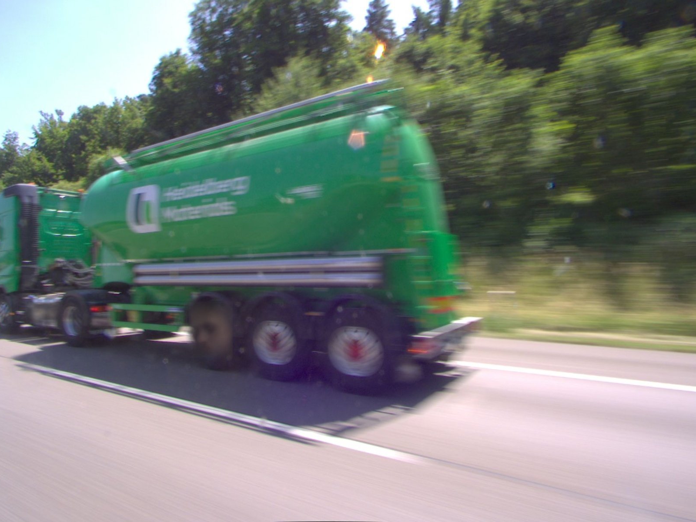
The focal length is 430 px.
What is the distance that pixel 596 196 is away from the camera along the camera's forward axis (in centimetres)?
1798

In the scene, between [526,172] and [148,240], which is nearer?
[148,240]

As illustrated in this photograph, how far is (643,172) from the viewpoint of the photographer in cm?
1559

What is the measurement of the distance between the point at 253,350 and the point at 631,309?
10.6m

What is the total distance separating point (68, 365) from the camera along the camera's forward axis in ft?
22.3

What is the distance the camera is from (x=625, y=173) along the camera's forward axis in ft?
57.7

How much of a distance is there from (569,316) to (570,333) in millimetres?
1535

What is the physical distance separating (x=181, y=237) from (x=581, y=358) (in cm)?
728

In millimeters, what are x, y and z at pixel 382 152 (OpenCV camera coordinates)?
(405, -1252, 5204)

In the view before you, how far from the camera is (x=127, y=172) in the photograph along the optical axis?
27.5 ft

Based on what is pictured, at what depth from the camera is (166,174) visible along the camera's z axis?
7.50 metres

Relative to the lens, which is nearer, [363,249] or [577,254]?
[363,249]

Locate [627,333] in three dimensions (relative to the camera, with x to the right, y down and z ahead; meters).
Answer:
(6.69, 1.68, 10.58)

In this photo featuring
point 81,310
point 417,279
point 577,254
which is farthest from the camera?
point 577,254

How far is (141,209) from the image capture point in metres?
7.61

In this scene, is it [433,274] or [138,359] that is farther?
[138,359]

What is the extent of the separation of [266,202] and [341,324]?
79.5 inches

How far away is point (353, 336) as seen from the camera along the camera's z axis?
532 cm

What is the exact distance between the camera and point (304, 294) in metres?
6.39

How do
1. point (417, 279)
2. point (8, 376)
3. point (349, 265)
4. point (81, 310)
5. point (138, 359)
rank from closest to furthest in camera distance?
point (417, 279), point (349, 265), point (8, 376), point (138, 359), point (81, 310)

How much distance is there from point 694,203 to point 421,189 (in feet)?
47.3

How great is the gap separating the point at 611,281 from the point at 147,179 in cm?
1242

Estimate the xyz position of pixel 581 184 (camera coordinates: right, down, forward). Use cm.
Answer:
(830, -261, 1574)
